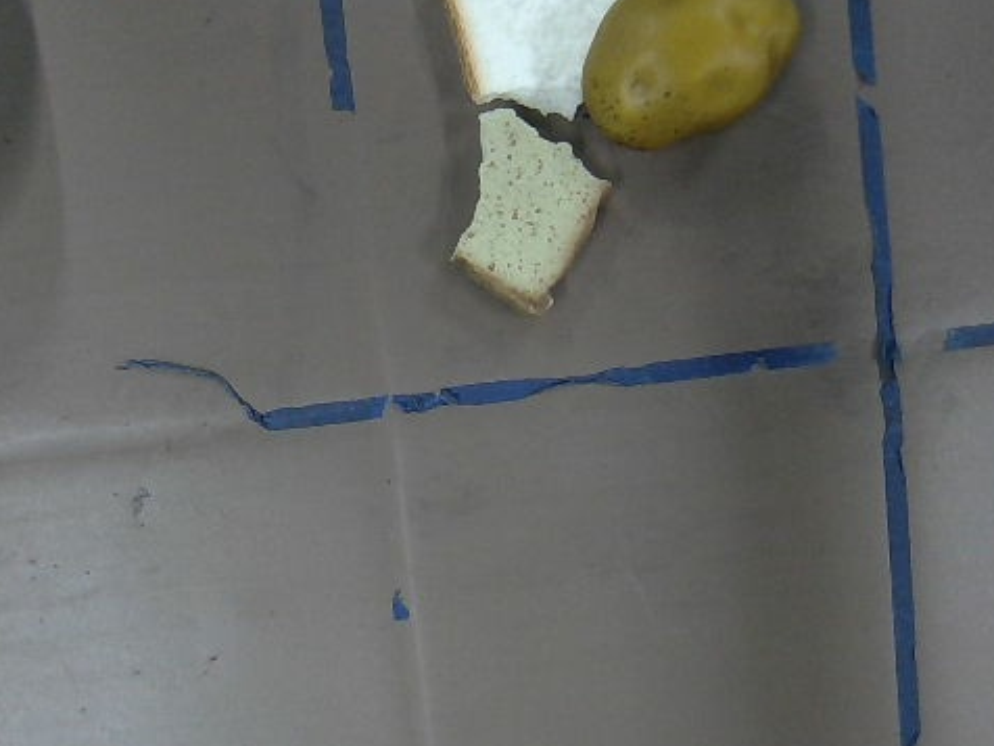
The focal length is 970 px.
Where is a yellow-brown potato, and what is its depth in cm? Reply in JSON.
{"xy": [690, 61], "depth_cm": 38.8}
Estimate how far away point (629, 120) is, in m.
0.403
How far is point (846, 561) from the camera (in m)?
0.462
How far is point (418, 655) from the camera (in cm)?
46.5
